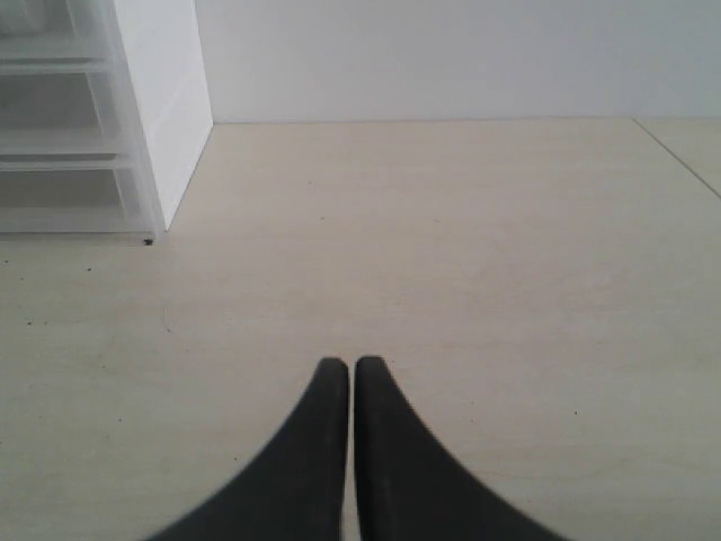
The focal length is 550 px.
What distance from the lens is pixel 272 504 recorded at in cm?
6.6

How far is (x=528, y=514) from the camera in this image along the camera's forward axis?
0.28m

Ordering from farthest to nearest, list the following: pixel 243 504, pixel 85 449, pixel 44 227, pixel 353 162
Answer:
pixel 353 162
pixel 44 227
pixel 85 449
pixel 243 504

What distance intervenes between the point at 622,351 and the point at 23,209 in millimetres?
474

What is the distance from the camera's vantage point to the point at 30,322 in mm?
386

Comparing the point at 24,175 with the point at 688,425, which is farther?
the point at 24,175

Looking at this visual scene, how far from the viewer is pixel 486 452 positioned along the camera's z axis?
304 millimetres

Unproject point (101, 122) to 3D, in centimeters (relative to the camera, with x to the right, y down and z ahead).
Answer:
(-19.1, -9.3, 41.6)

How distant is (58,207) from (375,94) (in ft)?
1.18

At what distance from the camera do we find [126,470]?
11.58 inches

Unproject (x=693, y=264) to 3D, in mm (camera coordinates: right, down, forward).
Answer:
(264, 14, 443)

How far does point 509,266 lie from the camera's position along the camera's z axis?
1.442ft

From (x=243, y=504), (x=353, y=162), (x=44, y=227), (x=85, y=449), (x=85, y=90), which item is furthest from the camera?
(x=353, y=162)

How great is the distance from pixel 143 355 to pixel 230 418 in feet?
0.27

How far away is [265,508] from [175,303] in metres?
0.36

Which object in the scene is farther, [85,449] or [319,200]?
[319,200]

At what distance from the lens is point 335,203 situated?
1.707 ft

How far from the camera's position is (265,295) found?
0.41 meters

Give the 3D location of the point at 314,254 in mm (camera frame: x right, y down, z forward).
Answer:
(-36, 6, 453)

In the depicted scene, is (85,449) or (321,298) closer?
(85,449)

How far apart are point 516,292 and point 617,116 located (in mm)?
379

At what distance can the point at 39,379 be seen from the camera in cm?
34.5

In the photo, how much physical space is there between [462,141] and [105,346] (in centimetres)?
43.1
